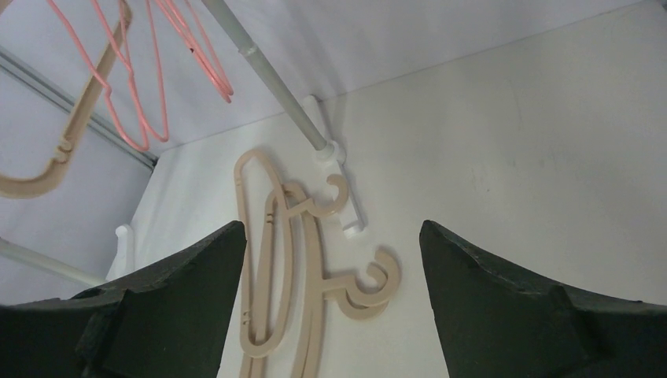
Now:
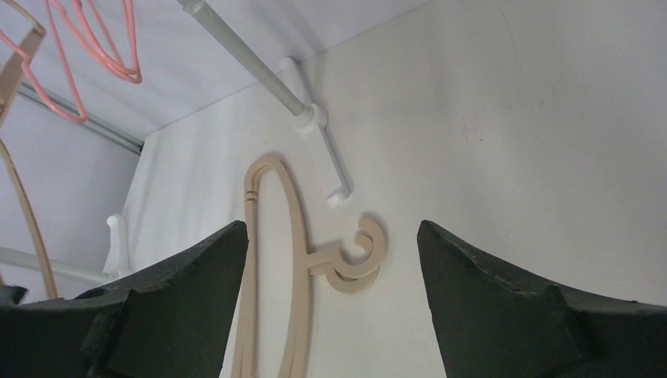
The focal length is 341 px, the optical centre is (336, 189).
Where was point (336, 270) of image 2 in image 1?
[348, 297]
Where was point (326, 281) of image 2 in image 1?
[338, 307]
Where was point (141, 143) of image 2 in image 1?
[155, 158]
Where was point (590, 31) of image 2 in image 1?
[584, 106]
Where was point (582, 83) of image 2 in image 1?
[577, 150]
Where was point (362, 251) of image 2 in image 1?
[374, 282]
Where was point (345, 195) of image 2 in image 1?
[360, 228]
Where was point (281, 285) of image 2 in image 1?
[294, 307]
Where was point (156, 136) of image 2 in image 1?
[172, 153]
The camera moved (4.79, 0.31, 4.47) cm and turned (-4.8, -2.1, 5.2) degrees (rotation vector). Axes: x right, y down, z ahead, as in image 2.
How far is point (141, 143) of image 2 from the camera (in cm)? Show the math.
Same point in image 1: (155, 158)
Lens distortion: small
Without the rotation = (155, 158) rotated by (4.8, 2.1, -5.2) degrees = (166, 146)
Parallax in x = 166 - 141 = 25 px
Pixels from centre = 166 - 336 = -170 px
Depth = (focal length × move right - pixels from centre × move ahead) / parallax = (341 × 4.79 - (-170) × 4.47) / 25 = (1633.39 - (-759.9)) / 25 = 2393.29 / 25 = 95.7 cm
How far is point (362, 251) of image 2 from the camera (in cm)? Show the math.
Same point in image 1: (374, 282)
Lens distortion: small
Without the rotation = (374, 282) rotated by (4.8, 2.1, -5.2) degrees = (393, 248)
Parallax in x = 393 - 362 = 31 px
Pixels from centre = 393 - 336 = 57 px
Depth = (focal length × move right - pixels from centre × move ahead) / parallax = (341 × 4.79 - 57 × 4.47) / 31 = (1633.39 - 254.79) / 31 = 1378.6 / 31 = 44.5 cm
